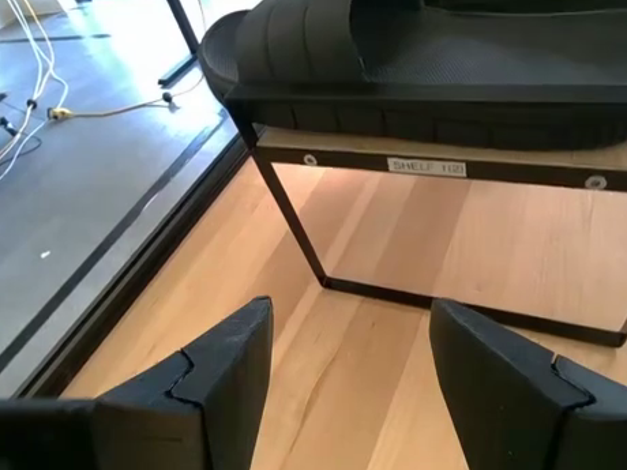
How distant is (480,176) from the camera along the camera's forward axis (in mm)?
203

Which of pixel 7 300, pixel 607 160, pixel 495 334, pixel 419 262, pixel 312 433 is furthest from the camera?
pixel 7 300

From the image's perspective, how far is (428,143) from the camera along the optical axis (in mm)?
208

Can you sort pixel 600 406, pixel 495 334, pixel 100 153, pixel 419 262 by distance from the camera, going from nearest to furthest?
pixel 600 406 → pixel 495 334 → pixel 419 262 → pixel 100 153

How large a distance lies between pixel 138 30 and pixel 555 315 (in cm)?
402.9

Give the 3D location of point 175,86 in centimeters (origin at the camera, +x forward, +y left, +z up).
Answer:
(274.1, 85.7, 91.9)

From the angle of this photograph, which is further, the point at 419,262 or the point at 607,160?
the point at 419,262

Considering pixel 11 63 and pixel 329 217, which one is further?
pixel 11 63

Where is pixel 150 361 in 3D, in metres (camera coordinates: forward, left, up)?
(0.336, 0.125, -0.097)

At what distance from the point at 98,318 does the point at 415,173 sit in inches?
11.39

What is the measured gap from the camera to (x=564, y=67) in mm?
184

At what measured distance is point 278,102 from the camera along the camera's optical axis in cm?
22.3

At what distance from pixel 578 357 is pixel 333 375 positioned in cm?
15.1

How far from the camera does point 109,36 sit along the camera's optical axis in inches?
145.49

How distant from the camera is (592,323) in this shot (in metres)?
0.27

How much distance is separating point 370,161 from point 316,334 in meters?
0.15

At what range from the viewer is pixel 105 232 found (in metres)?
1.91

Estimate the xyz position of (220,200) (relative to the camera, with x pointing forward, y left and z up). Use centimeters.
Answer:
(45.1, 9.5, 3.5)

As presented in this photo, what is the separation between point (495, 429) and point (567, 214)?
0.31 m

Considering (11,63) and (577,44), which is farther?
(11,63)

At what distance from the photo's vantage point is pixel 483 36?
21.6cm

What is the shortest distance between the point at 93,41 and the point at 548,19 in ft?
13.96

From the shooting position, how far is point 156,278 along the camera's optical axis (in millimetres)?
396
